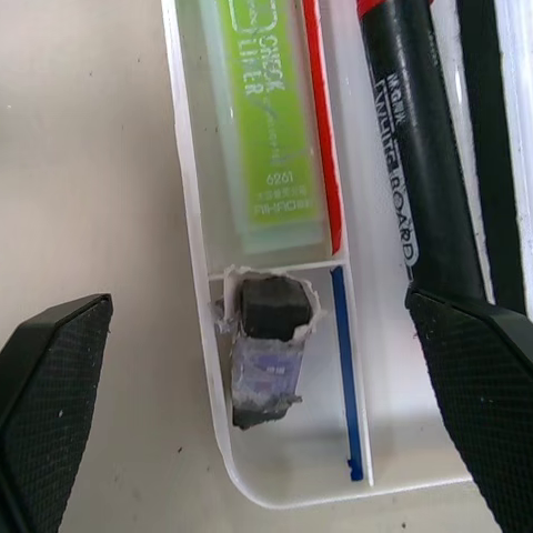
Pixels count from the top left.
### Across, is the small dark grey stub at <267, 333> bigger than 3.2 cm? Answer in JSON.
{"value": false}

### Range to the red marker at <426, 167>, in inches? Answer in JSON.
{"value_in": 4.5}

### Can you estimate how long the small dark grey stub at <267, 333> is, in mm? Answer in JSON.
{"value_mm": 36}

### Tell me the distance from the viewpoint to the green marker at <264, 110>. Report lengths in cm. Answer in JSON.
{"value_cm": 11.1}

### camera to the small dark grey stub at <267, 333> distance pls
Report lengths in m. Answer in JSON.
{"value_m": 0.102}

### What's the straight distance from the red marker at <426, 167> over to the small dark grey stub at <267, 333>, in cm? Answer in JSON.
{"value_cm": 6.1}

